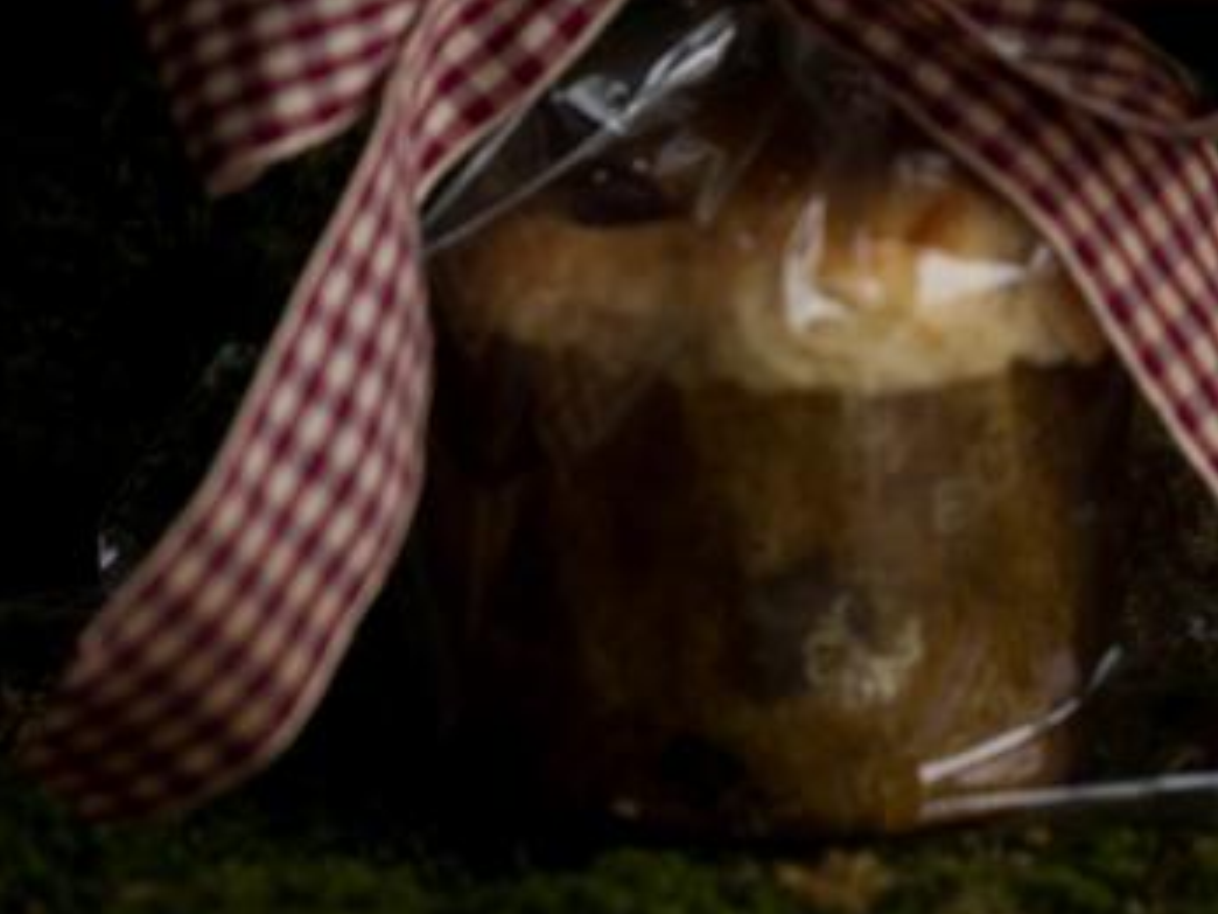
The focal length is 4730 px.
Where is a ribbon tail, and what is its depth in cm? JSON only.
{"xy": [264, 534], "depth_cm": 50.3}
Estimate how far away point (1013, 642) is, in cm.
53.2
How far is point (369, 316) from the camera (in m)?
0.511
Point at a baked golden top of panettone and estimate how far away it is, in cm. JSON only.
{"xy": [782, 278], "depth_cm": 51.5}
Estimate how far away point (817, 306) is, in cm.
51.5
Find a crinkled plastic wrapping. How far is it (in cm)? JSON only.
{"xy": [712, 194], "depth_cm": 52.6}
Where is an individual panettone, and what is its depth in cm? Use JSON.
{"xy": [775, 485], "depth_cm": 51.4}
